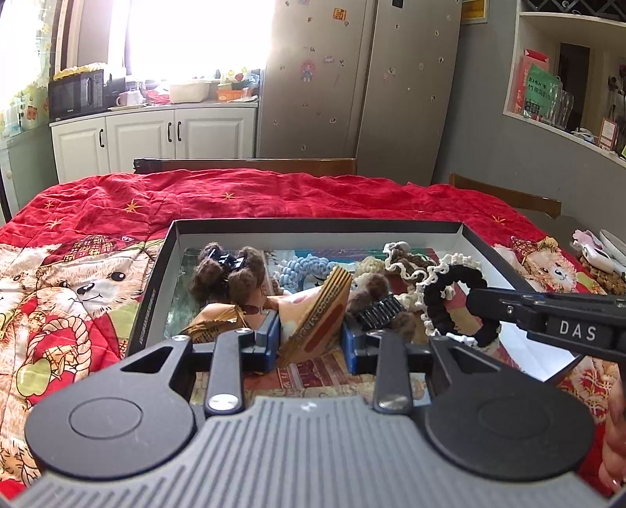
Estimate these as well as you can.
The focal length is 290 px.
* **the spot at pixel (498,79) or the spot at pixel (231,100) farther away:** spot at pixel (231,100)
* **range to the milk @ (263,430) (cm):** not in the image
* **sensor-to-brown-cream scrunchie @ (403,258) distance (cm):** 23.3
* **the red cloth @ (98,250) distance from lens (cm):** 25.1
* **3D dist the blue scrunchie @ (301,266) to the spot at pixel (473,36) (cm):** 158.8
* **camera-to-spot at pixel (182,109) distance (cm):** 134.8
